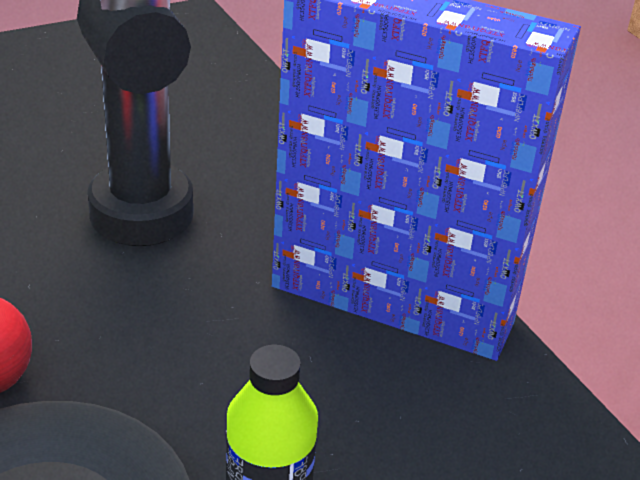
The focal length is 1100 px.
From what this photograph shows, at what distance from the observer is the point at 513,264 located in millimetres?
828

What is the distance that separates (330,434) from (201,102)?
48.3cm

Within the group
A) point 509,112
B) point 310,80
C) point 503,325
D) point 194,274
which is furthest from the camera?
point 194,274

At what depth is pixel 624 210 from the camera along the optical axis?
103.98 inches

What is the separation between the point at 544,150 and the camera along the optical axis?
771 millimetres

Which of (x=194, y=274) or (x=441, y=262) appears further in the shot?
(x=194, y=274)

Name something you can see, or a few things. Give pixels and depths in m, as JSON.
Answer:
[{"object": "box", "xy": [416, 159], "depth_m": 0.811}]

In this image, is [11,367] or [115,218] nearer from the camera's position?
[11,367]

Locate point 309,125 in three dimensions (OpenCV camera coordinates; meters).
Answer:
(-0.008, -0.087, 0.833)

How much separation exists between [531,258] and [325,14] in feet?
5.82

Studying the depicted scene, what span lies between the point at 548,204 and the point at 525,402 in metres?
1.84

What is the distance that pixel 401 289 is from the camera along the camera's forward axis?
88.7 centimetres

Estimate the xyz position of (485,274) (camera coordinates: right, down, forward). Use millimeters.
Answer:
(127, 26, 844)

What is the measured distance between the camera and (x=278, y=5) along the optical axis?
339.7 cm

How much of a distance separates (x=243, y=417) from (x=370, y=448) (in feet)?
0.56

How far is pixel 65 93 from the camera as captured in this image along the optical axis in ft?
3.86

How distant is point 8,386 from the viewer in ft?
2.65

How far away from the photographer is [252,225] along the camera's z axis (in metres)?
1.01
